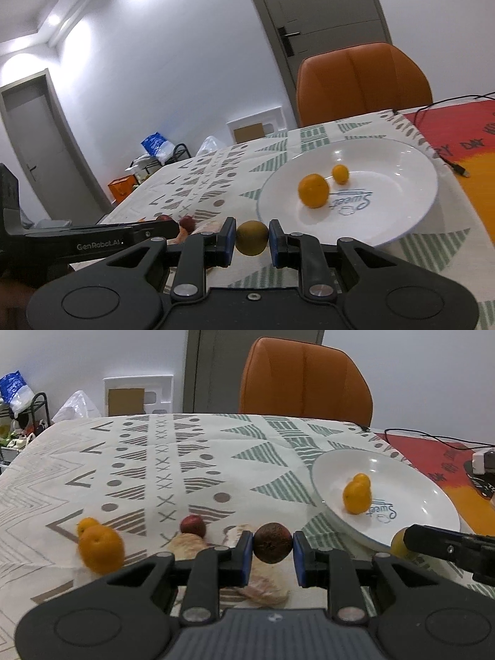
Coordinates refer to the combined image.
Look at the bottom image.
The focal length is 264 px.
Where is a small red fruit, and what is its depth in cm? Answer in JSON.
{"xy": [192, 525], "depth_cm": 22.6}
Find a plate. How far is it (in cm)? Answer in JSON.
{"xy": [411, 483], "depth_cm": 35.4}
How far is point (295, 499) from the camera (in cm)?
31.0
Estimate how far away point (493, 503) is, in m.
0.40
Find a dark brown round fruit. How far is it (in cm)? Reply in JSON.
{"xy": [273, 542], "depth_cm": 13.7}
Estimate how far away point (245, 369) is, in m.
0.67
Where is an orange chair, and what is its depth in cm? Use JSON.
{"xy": [305, 380], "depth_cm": 80.7}
